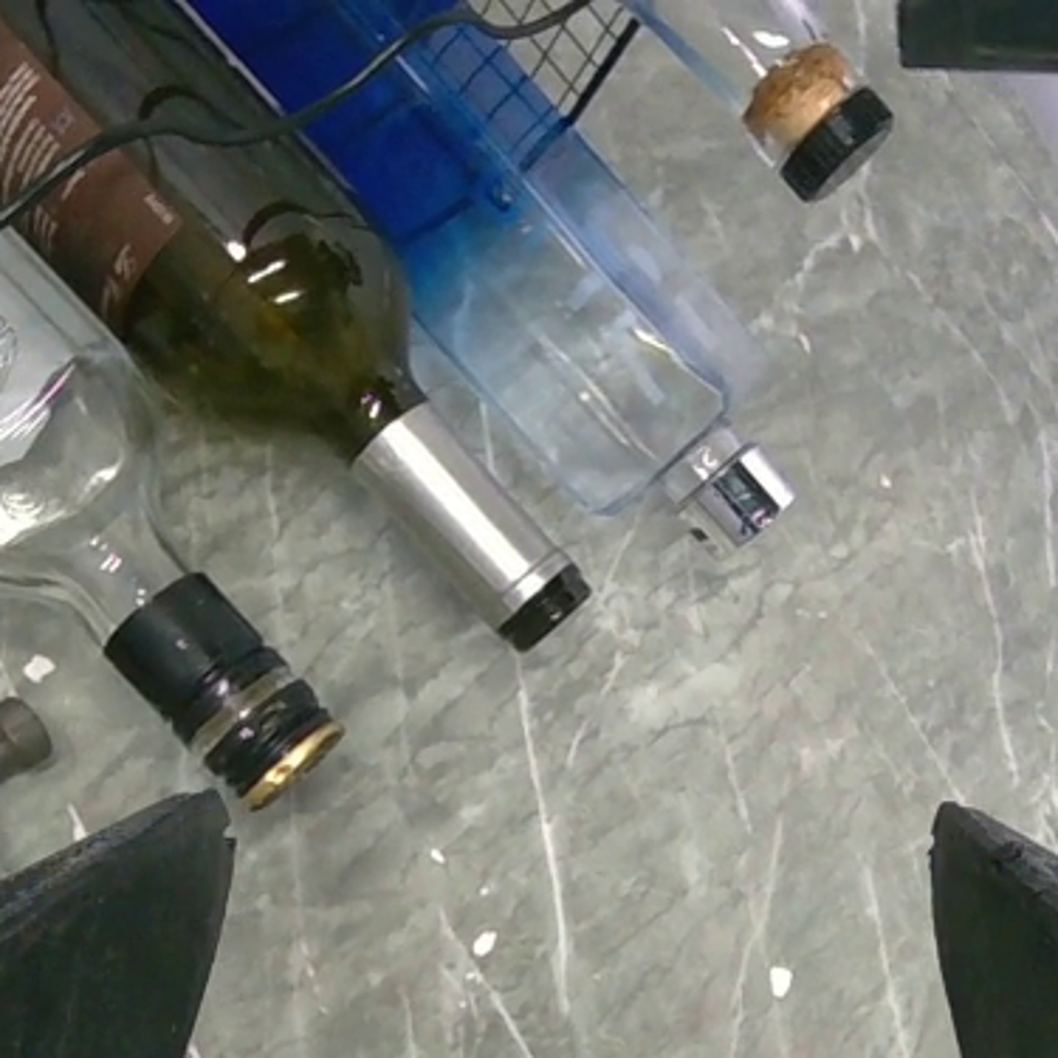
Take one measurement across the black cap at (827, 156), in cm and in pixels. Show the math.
Actual size ≈ 2.8 cm
Endpoints: (794, 189), (882, 102)
Size in pixels = √((882 - 794)² + (189 - 102)²) = 124 px
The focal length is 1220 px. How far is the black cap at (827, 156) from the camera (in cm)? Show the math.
Distance = focal length · actual size / size in pixels = 1220 · 2.8 / 124 = 27.5 cm
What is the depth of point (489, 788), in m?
0.371
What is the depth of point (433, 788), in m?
0.362
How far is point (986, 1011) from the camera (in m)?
0.128
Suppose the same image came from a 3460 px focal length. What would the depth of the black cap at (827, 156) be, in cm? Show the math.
Distance = focal length · actual size / size in pixels = 3460 · 2.8 / 124 = 78.1 cm
